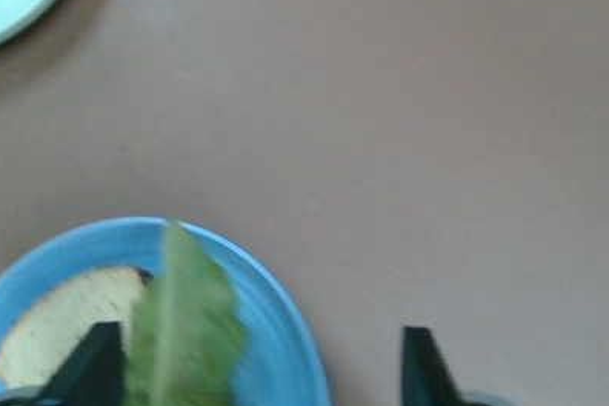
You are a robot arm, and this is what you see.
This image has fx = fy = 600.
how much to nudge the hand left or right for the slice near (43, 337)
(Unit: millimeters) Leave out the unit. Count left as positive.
120

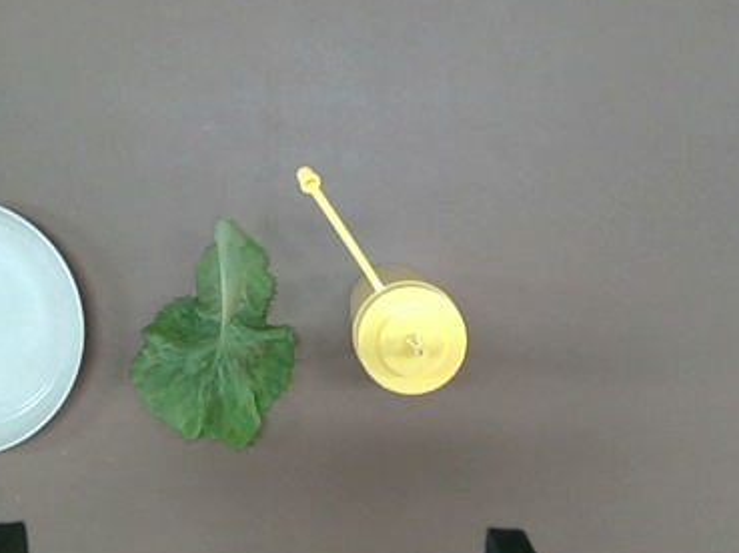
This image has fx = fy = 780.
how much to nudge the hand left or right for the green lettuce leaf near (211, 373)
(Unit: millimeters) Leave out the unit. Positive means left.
63

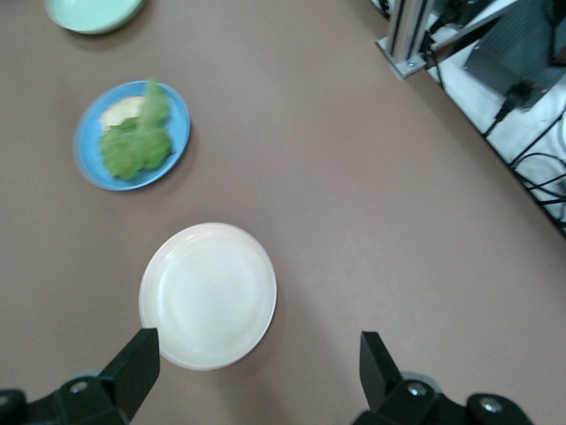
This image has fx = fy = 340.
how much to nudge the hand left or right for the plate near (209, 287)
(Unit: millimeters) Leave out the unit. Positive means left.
96

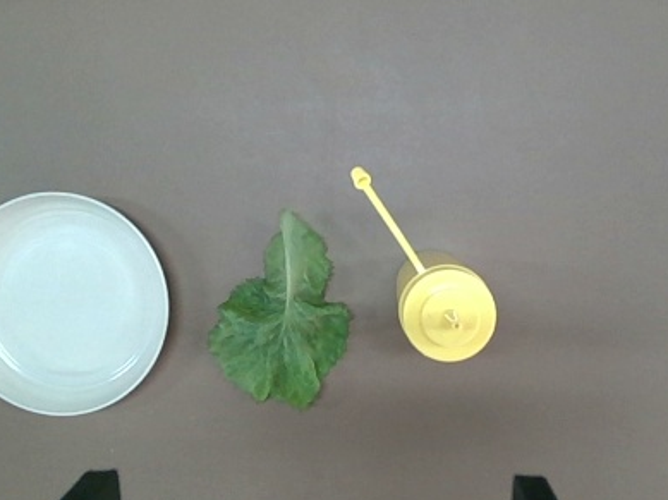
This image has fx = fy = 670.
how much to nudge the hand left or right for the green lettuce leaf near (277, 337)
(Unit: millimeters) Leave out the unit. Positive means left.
63

